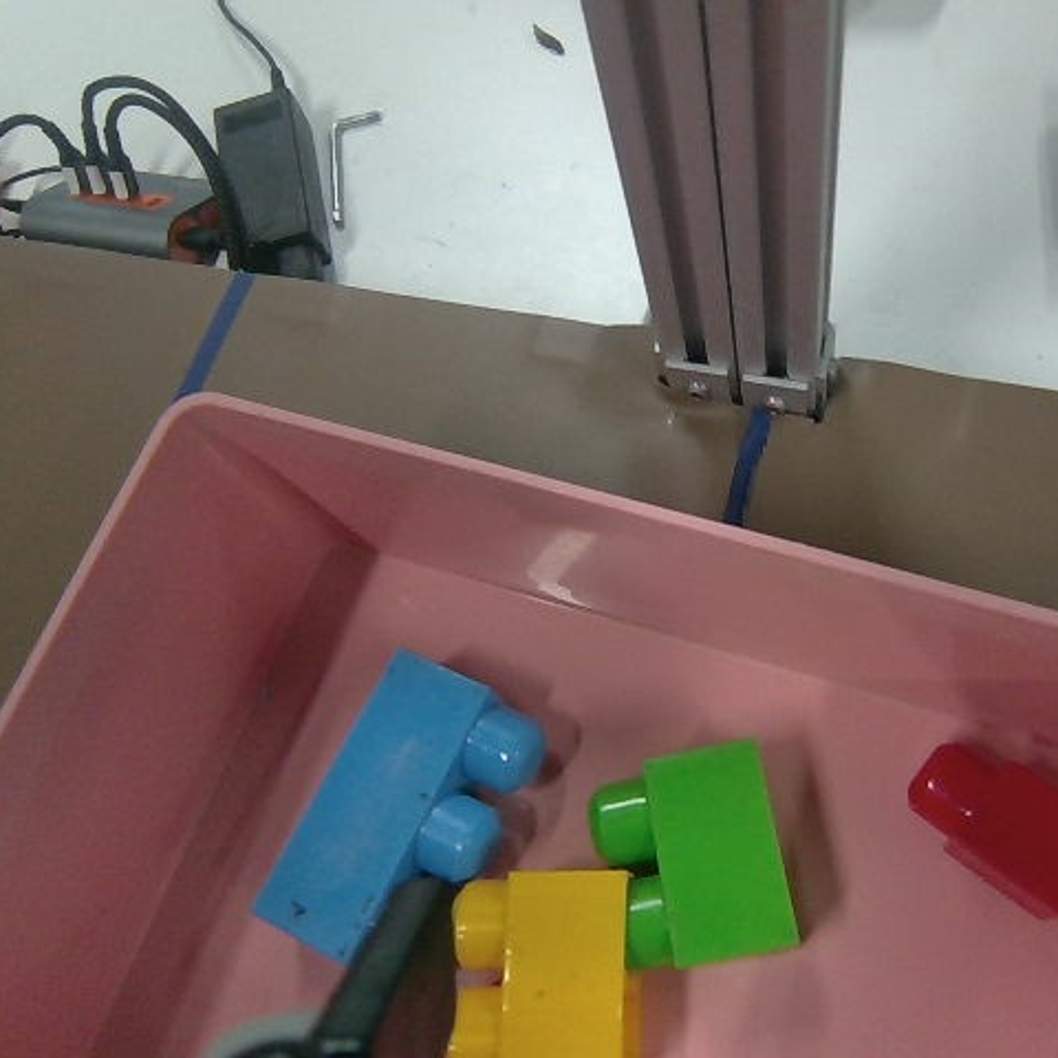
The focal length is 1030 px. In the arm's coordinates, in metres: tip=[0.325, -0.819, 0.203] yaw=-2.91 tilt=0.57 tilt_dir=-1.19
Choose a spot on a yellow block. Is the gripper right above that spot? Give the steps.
Yellow block: pixel (563, 1001)
Where the gripper would land: (784, 964)
Gap right in the image ≈ -0.065 m
Gap up in the image ≈ -0.010 m
Image right, in the arm's axes = (cos(yaw), sin(yaw)) = (cos(-2.91), sin(-2.91)) = (-0.973, -0.230)
Image up, in the arm's axes = (-sin(yaw), cos(yaw)) = (0.230, -0.973)
Move = gap right * image right + gap up * image up = -0.065 * (-0.973, -0.230) + (-0.010) * (0.230, -0.973) = (0.061, 0.025) m
New position = tip + move = (0.325, -0.819) + (0.061, 0.025) = (0.386, -0.794) m
Length of the move = sqrt(0.061^2 + 0.025^2) = 0.066 m
Lined up (within 0.02 m)? 0.066 >= 0.02, so no
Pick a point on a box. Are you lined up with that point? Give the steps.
Box: pixel (274, 549)
Where the gripper would land: (784, 964)
Gap right in the image ≈ -0.179 m
Gap up in the image ≈ 0.144 m
Image right, in the arm's axes = (cos(yaw), sin(yaw)) = (cos(-2.91), sin(-2.91)) = (-0.973, -0.230)
Image up, in the arm's axes = (-sin(yaw), cos(yaw)) = (0.230, -0.973)
Move = gap right * image right + gap up * image up = -0.179 * (-0.973, -0.230) + 0.144 * (0.230, -0.973) = (0.207, -0.099) m
New position = tip + move = (0.325, -0.819) + (0.207, -0.099) = (0.532, -0.918) m
Length of the move = sqrt(0.207^2 + (-0.099)^2) = 0.229 m
Lined up (within 0.02 m)? 0.229 >= 0.02, so no
